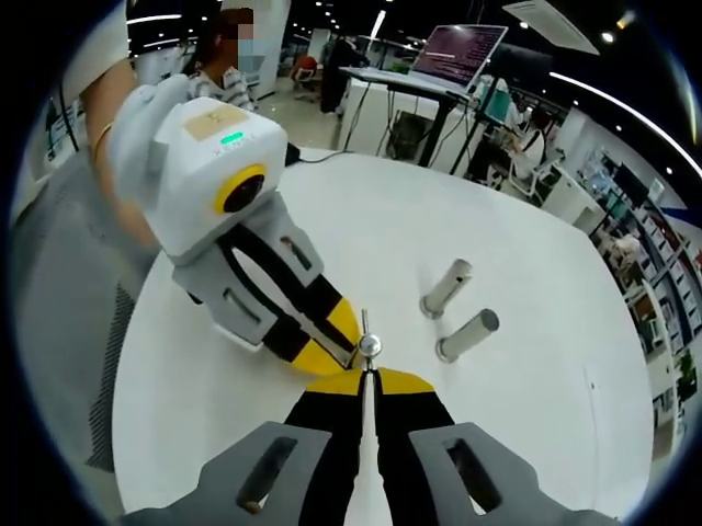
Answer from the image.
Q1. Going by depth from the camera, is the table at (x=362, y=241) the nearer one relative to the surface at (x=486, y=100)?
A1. yes

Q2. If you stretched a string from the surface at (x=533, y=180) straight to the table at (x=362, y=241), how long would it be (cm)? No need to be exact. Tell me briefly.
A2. About 221 centimetres.

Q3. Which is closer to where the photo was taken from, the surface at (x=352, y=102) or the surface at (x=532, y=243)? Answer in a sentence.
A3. The closer one is the surface at (x=532, y=243).

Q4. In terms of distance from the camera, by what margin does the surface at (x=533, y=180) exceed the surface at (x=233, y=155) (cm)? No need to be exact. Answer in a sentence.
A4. The gap is 154 centimetres.

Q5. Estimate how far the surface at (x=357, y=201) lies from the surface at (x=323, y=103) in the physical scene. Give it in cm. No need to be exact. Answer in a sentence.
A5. The distance is about 352 centimetres.

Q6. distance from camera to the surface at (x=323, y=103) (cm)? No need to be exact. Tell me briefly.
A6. 283 centimetres.

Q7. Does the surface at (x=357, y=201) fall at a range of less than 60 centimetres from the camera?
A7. yes

